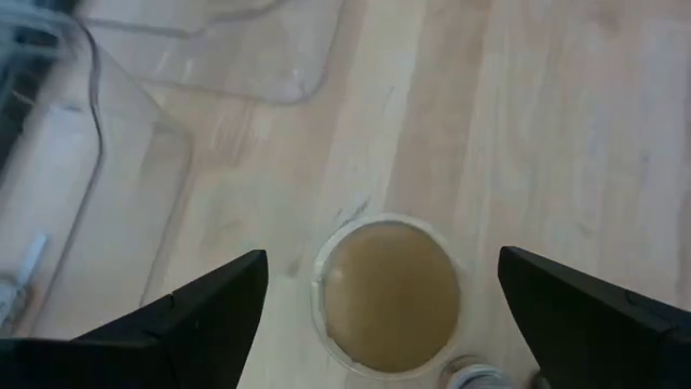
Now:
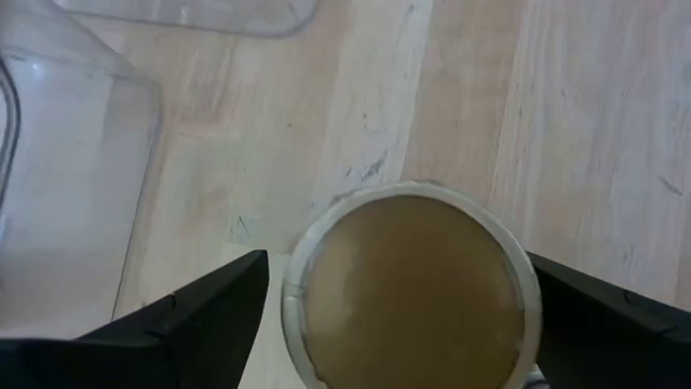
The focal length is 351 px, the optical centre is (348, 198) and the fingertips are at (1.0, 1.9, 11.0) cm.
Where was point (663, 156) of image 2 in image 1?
[580, 207]
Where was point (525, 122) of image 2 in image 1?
[478, 175]
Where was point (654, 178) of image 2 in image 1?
[574, 225]
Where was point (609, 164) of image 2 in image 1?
[541, 213]
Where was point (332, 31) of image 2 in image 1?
[331, 102]
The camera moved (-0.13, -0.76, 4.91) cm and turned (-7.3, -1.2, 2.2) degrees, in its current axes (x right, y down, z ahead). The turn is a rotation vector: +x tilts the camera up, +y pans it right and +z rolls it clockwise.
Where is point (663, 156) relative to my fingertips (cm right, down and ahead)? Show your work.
Match in image 1: (580, 207)
Lens distortion: small
With the camera's turn undone = (580, 207) rotated by (7.3, 1.2, -2.2) degrees = (592, 153)
Disparity in x = 592 - 663 = -71 px
Pixels from centre = 592 - 348 = 244 px
Depth = (focal length × move right - pixels from centre × move ahead) / disparity = (351 × (-0.13) - 244 × 4.91) / (-71) = (-45.63 - 1198.04) / (-71) = -1243.67 / (-71) = 17.5 cm
Right of the camera ≈ 15.9 cm
Down from the camera ≈ -2.1 cm
From the fingertips = (right, down, depth) - fingertips = (15.9, -2.1, 17.5) - (1.0, 1.9, 11.0) = (14.9, -4.0, 6.5) cm
Between the fingers? no
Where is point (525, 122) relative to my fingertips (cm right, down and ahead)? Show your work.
Match in image 1: (478, 175)
Lens distortion: small
With the camera's turn undone = (478, 175) rotated by (7.3, 1.2, -2.2) degrees = (487, 124)
Disparity in x = 487 - 525 = -38 px
Pixels from centre = 487 - 348 = 139 px
Depth = (focal length × move right - pixels from centre × move ahead) / disparity = (351 × (-0.13) - 139 × 4.91) / (-38) = (-45.63 - 682.49) / (-38) = -728.12 / (-38) = 19.2 cm
Right of the camera = (x - centre x) × depth / focal length = (525 - 348) × 19.2 / 351 = 9.7 cm
Down from the camera = (y - centre y) × depth / focal length = (122 - 198) × 19.2 / 351 = -4.2 cm
From the fingertips = (right, down, depth) - fingertips = (9.7, -4.2, 19.2) - (1.0, 1.9, 11.0) = (8.7, -6.1, 8.2) cm
Between the fingers? no
